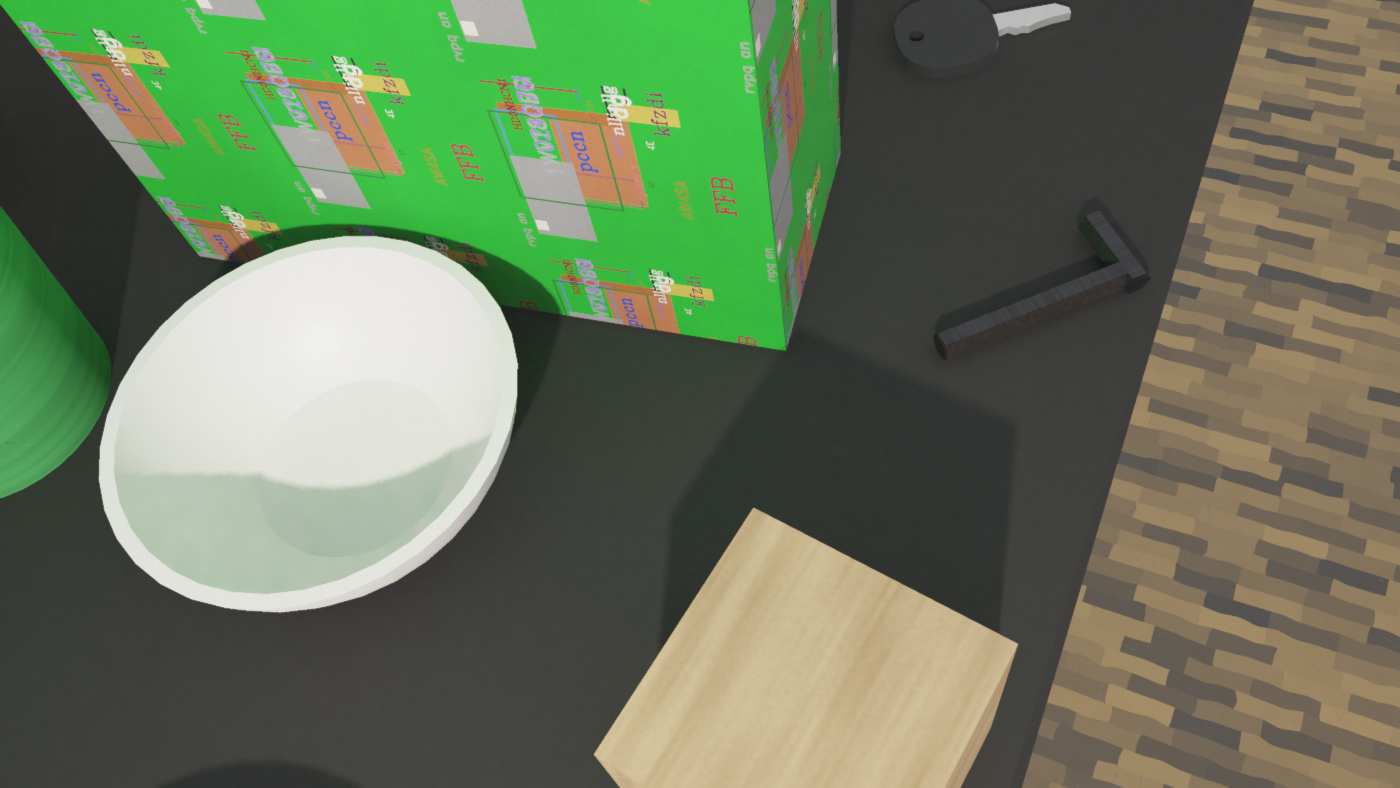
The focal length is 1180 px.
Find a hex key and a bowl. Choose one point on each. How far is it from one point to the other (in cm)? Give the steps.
Hex key: at (1055, 298), depth ≈ 25.4 cm
Bowl: at (310, 425), depth ≈ 26.2 cm
Offset across the image ≈ 16.5 cm
Depth offset = 26.2 - 25.4 = 0.8 cm
Total distance = √(offset across the image² + depth offset²) = √(16.5² + 0.8²) = 16.5 cm
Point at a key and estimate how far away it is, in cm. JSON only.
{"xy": [961, 33], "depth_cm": 30.1}
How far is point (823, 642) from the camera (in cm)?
17.9
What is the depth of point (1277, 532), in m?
0.966
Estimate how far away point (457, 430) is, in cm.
25.6
